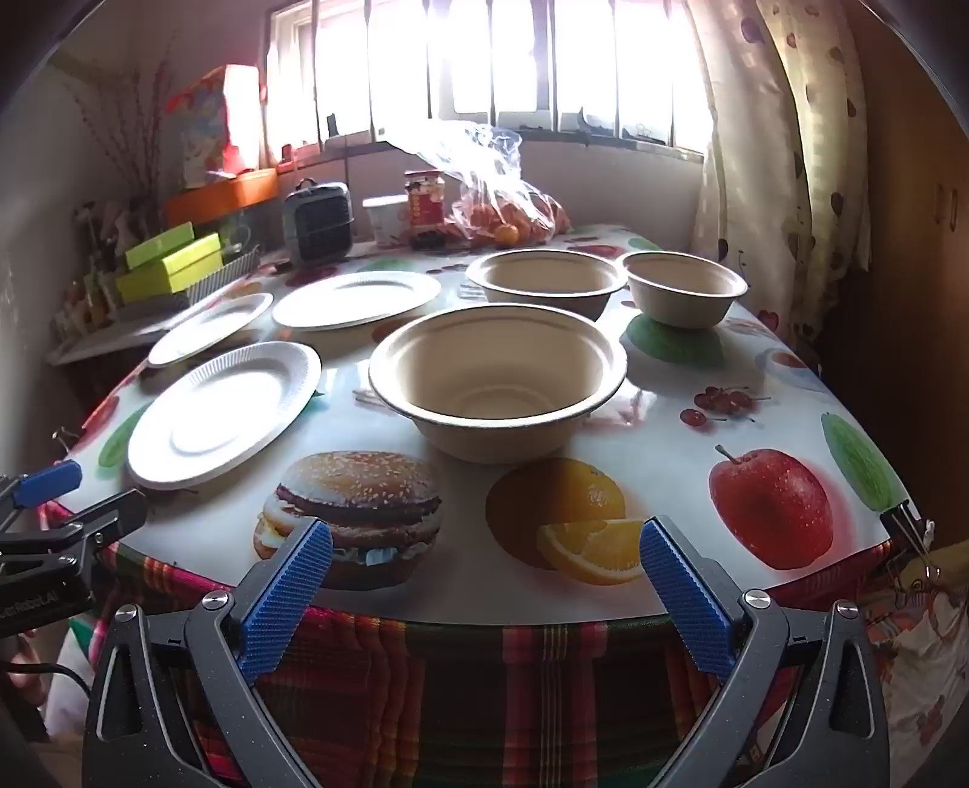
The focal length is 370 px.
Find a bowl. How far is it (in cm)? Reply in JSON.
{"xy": [492, 381], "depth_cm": 24.1}
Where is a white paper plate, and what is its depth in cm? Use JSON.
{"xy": [351, 299], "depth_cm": 38.0}
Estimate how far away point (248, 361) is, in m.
0.283
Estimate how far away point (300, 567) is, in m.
0.085
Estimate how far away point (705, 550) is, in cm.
13.8
